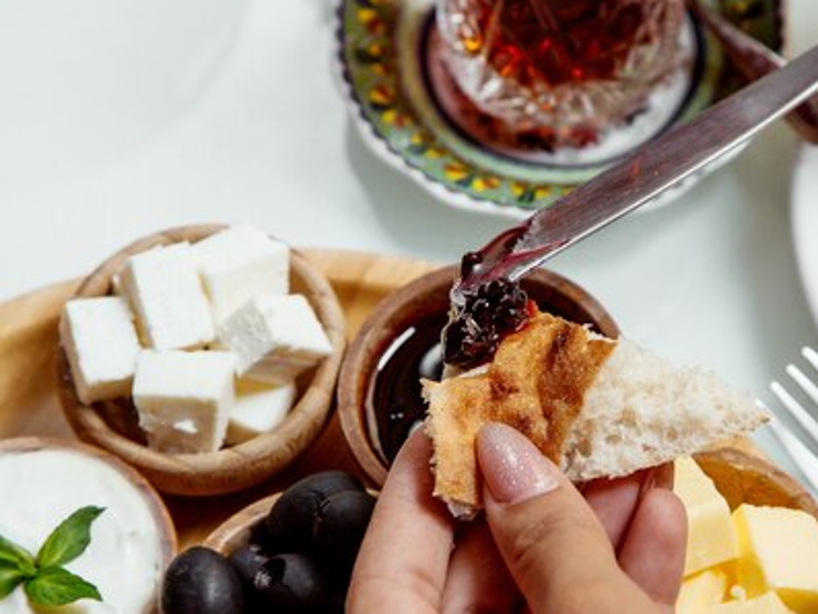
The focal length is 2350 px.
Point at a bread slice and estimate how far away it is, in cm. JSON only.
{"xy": [580, 406], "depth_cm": 50.4}
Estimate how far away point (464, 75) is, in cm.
63.5
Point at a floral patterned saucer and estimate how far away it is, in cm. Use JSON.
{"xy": [415, 108], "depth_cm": 63.8}
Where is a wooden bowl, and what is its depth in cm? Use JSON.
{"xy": [225, 460], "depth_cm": 56.0}
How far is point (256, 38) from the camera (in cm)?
67.2
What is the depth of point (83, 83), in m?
0.667
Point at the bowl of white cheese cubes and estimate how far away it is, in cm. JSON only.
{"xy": [202, 357], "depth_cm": 56.6}
